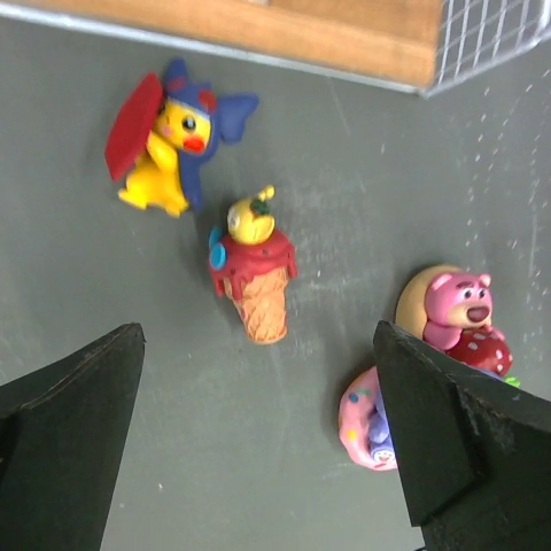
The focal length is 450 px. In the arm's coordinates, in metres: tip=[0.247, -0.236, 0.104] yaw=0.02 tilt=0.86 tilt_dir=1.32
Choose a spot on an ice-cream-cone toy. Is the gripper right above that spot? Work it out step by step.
Ice-cream-cone toy: at (251, 258)
Spot straight below the gripper: (209, 304)
Offset right in the image ≈ 0.012 m
Offset up in the image ≈ 0.024 m
Image right, in the arm's axes = (cos(yaw), sin(yaw)) = (cos(0.02), sin(0.02)) = (1.000, 0.020)
Image up, in the arm's axes = (-sin(yaw), cos(yaw)) = (-0.020, 1.000)
Move = offset right × image right + offset up × image up = 0.012 × (1.000, 0.020) + 0.024 × (-0.020, 1.000) = (0.012, 0.024) m
Target = tip + move = (0.247, -0.236) + (0.012, 0.024) = (0.259, -0.212) m
Length of the move = √(0.012² + 0.024²) = 0.027 m
Lined up (within 0.02 m)? 0.027 ≥ 0.02, so no
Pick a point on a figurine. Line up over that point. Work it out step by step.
Figurine: at (170, 126)
Spot straight below the gripper: (209, 304)
Offset right in the image ≈ -0.022 m
Offset up in the image ≈ 0.080 m
Image right, in the arm's axes = (cos(yaw), sin(yaw)) = (cos(0.02), sin(0.02)) = (1.000, 0.020)
Image up, in the arm's axes = (-sin(yaw), cos(yaw)) = (-0.020, 1.000)
Move = offset right × image right + offset up × image up = -0.022 × (1.000, 0.020) + 0.080 × (-0.020, 1.000) = (-0.024, 0.080) m
Target = tip + move = (0.247, -0.236) + (-0.024, 0.080) = (0.223, -0.156) m
Length of the move = √((-0.024)² + 0.080²) = 0.084 m
Lined up before moving (within 0.02 m)? 0.084 ≥ 0.02, so no
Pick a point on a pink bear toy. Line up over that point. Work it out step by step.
Pink bear toy: at (458, 301)
Spot straight below the gripper: (209, 304)
Offset right in the image ≈ 0.125 m
Offset up in the image ≈ 0.000 m
Image right, in the arm's axes = (cos(yaw), sin(yaw)) = (cos(0.02), sin(0.02)) = (1.000, 0.020)
Image up, in the arm's axes = (-sin(yaw), cos(yaw)) = (-0.020, 1.000)
Move = offset right × image right + offset up × image up = 0.125 × (1.000, 0.020) + 0.000 × (-0.020, 1.000) = (0.125, 0.003) m
Target = tip + move = (0.247, -0.236) + (0.125, 0.003) = (0.372, -0.233) m
Length of the move = √(0.125² + 0.003²) = 0.125 m
Lined up before moving (within 0.02 m)? 0.125 ≥ 0.02, so no
